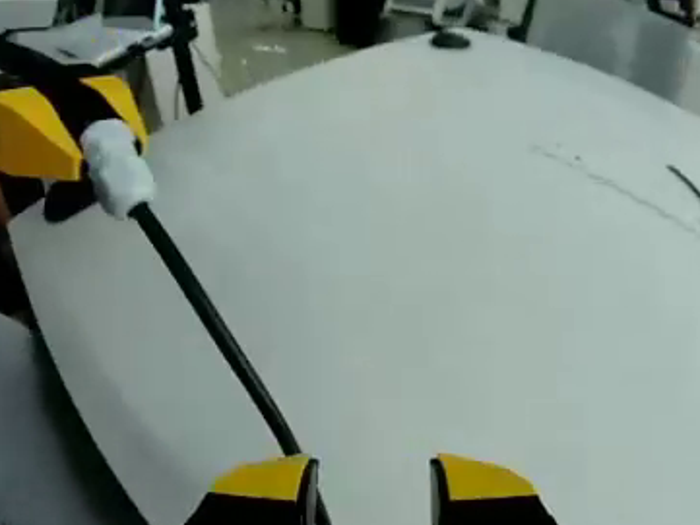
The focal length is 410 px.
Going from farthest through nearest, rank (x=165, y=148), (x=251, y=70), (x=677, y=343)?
(x=251, y=70) → (x=165, y=148) → (x=677, y=343)

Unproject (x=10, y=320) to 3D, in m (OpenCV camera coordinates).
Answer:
(-0.316, 0.055, 0.283)

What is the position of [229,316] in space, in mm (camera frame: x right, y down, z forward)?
(-94, 42, 309)

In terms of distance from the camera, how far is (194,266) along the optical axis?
0.349 meters

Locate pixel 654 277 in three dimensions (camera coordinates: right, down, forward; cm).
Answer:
(30.5, 1.6, 33.1)

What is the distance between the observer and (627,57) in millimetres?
800

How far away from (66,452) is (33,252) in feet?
0.850

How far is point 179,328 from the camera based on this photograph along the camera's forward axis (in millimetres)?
299

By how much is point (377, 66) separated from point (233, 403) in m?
0.695

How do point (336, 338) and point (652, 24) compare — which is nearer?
point (336, 338)

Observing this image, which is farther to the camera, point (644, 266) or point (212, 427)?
point (644, 266)

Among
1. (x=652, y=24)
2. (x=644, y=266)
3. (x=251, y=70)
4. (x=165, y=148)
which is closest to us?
(x=644, y=266)

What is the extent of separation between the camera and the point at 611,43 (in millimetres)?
814

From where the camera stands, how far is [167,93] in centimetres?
173.1

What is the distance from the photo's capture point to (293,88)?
65.4cm

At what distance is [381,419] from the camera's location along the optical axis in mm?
248

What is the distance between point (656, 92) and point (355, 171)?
91.9 cm

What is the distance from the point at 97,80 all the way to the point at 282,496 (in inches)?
6.58

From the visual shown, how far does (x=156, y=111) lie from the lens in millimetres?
1786

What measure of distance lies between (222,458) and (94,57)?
54.1 centimetres

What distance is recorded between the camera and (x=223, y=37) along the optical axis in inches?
148.59

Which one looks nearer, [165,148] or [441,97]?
[165,148]

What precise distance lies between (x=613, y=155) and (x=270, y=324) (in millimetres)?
535
